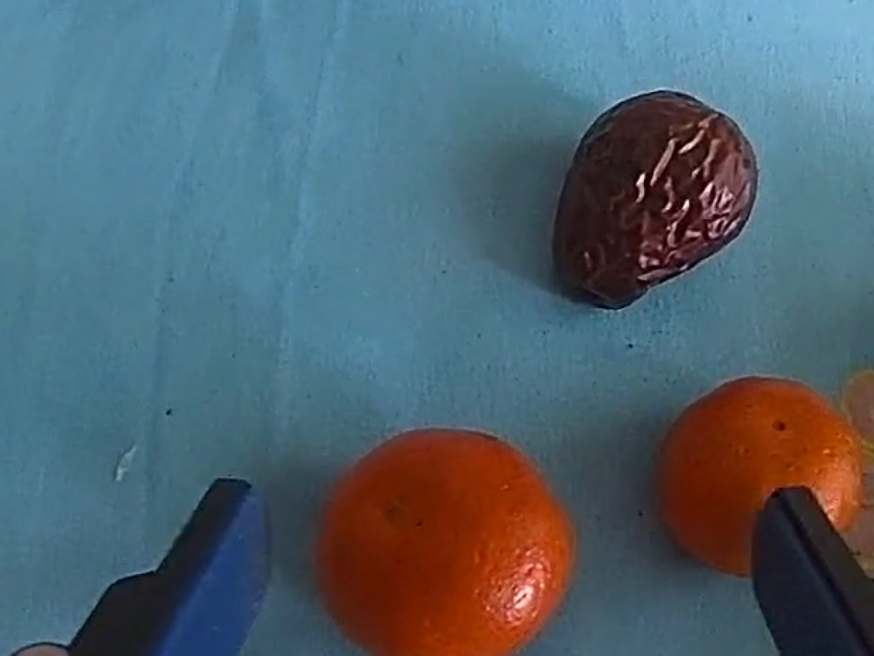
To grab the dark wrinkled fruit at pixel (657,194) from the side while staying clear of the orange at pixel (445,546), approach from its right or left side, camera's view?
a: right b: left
a

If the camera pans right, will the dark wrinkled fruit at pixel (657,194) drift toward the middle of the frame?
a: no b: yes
b

